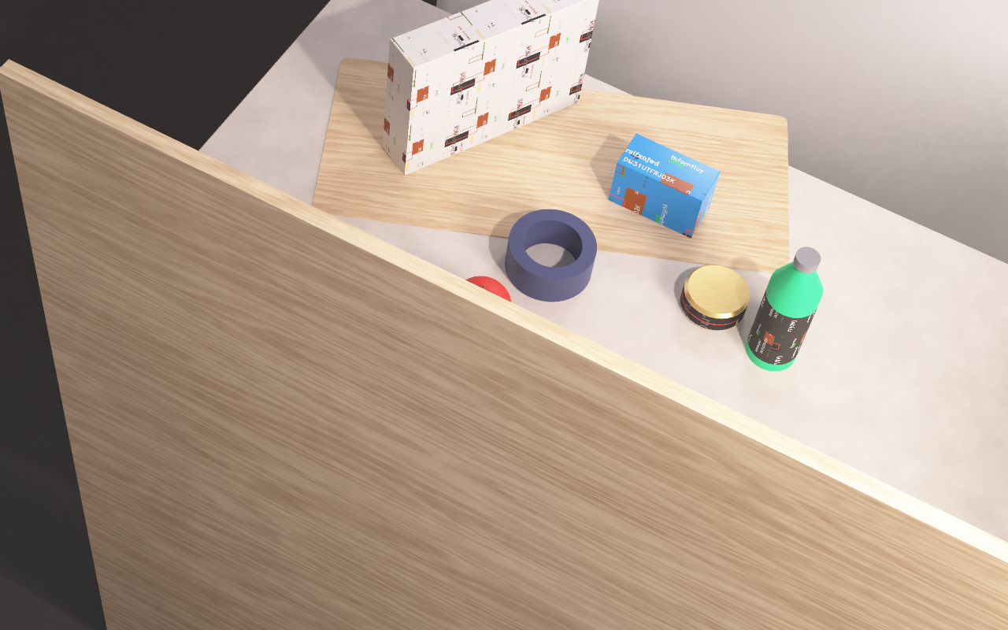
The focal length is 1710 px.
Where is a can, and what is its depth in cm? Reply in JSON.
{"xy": [714, 297], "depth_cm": 217.0}
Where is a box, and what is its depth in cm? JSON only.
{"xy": [483, 75], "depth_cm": 221.0}
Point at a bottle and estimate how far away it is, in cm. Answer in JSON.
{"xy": [786, 312], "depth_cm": 205.6}
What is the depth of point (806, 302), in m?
2.044
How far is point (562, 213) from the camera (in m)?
2.207
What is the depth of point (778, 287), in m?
2.049
